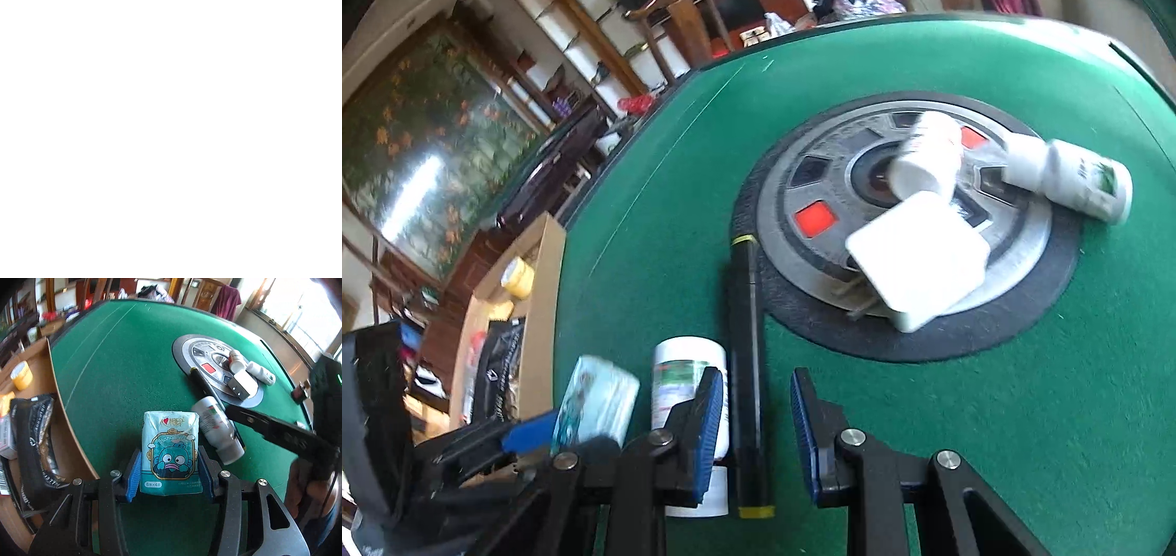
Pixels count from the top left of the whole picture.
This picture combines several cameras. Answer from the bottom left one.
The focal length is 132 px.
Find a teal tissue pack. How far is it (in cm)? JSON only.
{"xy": [171, 451], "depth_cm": 10.2}
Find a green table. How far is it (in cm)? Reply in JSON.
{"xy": [119, 367], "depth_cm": 18.4}
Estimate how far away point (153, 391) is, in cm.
17.6
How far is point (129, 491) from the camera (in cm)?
6.6
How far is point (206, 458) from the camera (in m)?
0.09
